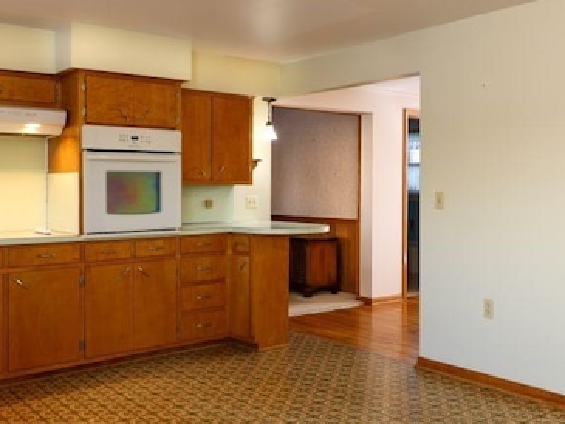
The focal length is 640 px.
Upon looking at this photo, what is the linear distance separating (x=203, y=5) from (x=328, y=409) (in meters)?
2.54

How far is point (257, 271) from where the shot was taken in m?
5.02

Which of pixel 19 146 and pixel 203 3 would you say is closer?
pixel 203 3

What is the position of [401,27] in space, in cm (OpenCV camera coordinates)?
(83, -129, 440)

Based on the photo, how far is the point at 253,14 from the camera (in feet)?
13.7

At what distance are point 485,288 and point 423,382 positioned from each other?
0.74 m

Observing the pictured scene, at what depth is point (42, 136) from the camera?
495 cm

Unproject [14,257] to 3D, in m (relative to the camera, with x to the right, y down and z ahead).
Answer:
(-1.68, 0.29, 4.24)

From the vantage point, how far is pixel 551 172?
365 cm

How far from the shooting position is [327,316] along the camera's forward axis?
20.7 feet

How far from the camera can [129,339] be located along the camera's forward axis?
15.5 feet

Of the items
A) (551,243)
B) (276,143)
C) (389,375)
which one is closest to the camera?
(551,243)

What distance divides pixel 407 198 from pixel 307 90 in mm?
2240

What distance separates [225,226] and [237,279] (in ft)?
1.57

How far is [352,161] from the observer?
714 cm

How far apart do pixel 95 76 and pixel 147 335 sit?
1.88 meters

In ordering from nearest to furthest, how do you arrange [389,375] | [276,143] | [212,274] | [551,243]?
1. [551,243]
2. [389,375]
3. [212,274]
4. [276,143]

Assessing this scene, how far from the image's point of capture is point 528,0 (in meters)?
3.70

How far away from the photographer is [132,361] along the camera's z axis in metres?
4.80

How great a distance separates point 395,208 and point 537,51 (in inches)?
135

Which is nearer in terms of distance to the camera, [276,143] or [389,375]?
[389,375]

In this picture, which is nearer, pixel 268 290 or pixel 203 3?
pixel 203 3

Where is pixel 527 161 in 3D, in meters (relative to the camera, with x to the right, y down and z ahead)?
(1.49, -0.31, 3.79)
